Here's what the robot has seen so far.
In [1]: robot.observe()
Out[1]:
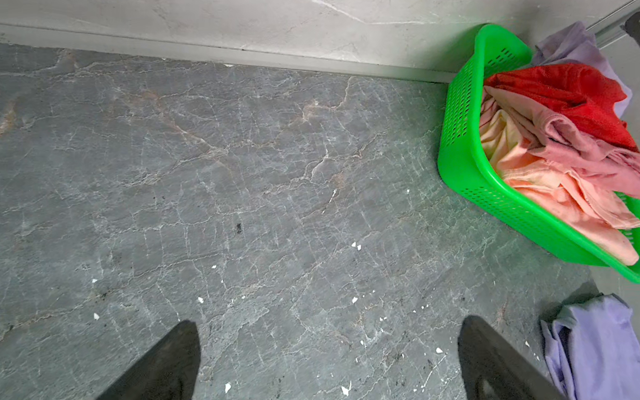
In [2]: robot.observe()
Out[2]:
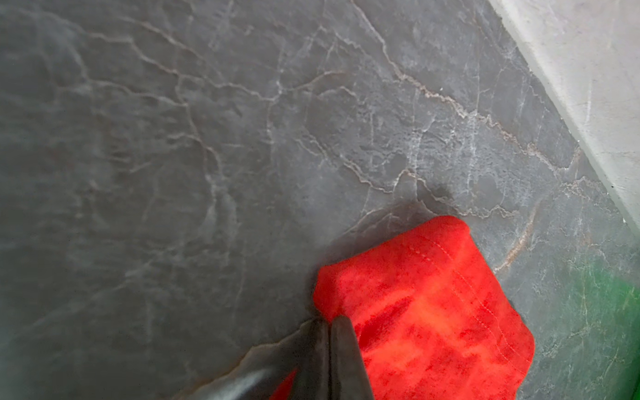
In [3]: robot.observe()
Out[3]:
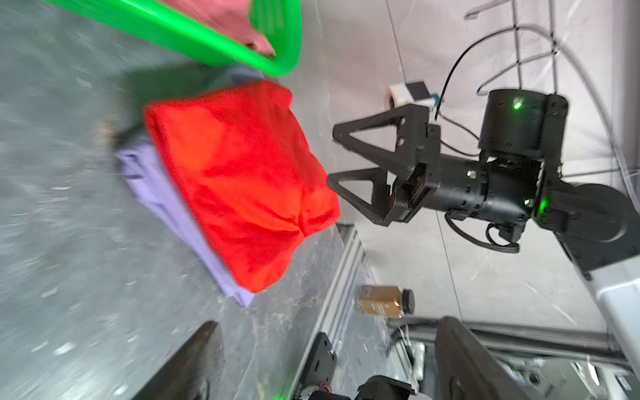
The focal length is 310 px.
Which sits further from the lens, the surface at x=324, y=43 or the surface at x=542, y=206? the surface at x=324, y=43
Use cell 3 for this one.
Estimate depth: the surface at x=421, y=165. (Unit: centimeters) 26.7 cm
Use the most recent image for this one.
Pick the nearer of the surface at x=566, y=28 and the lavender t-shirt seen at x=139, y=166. the lavender t-shirt seen at x=139, y=166
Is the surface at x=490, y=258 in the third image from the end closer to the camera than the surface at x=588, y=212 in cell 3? nope
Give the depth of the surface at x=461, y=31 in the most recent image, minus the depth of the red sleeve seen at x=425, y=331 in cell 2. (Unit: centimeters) 27.7 cm
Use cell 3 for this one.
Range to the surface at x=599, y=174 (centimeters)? 42.1 cm
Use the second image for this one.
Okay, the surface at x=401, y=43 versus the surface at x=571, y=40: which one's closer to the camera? the surface at x=401, y=43
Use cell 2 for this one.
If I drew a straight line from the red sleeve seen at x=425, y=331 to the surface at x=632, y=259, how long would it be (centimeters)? 33.5 cm
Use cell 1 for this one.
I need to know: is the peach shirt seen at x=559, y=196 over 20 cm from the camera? yep
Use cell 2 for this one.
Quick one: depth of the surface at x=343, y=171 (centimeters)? 9.5 cm
